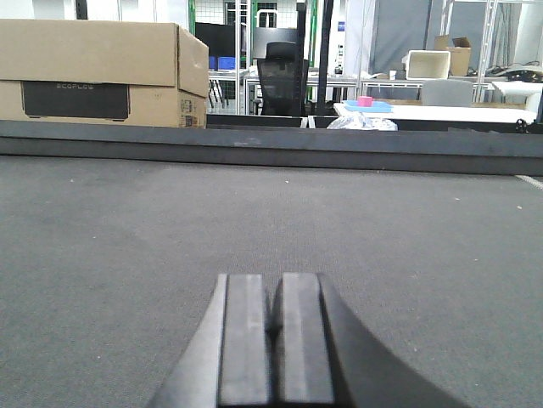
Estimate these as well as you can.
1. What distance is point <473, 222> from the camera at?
About 64.3 cm
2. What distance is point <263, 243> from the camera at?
About 55.9 cm
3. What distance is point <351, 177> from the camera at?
About 86.7 cm
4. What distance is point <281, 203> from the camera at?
About 70.9 cm
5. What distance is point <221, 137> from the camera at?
About 93.1 cm
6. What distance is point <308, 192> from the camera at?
About 76.6 cm
